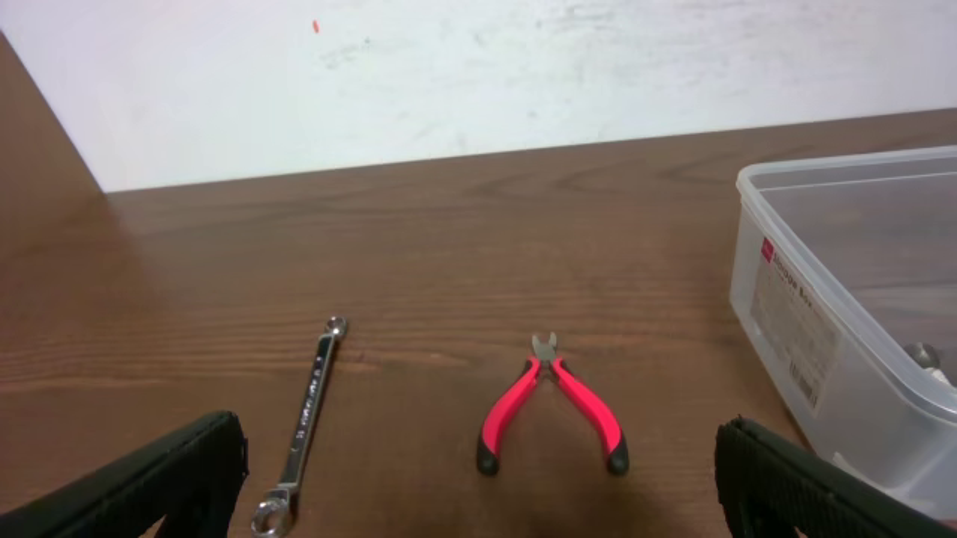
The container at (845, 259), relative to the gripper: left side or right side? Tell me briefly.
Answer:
Easy: right.
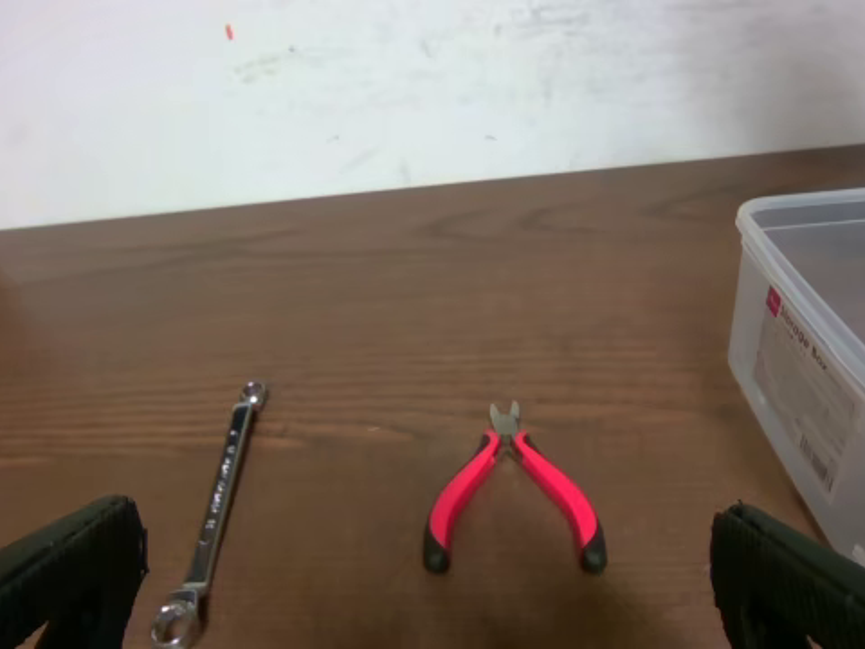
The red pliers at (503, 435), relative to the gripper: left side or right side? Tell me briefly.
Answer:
Easy: right.
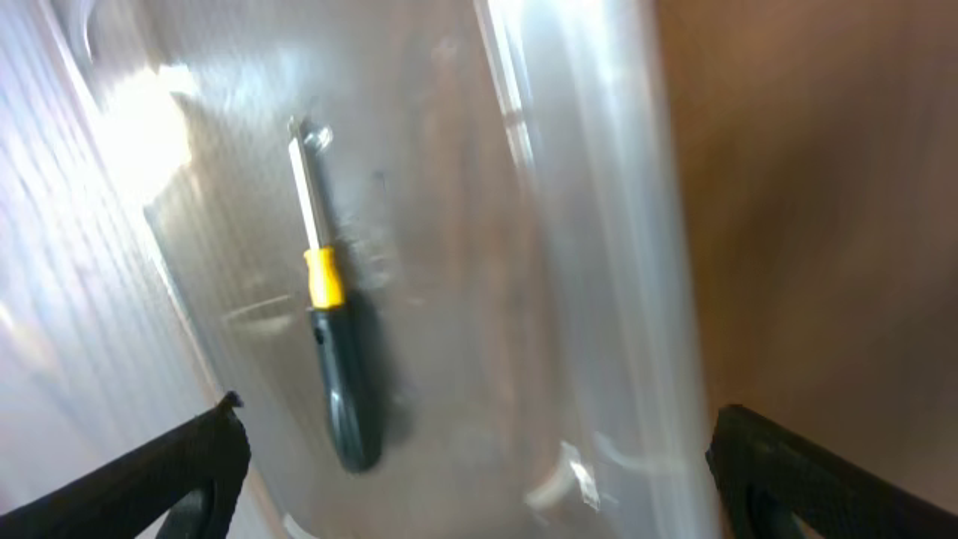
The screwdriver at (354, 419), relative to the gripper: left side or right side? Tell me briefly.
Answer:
Easy: left.
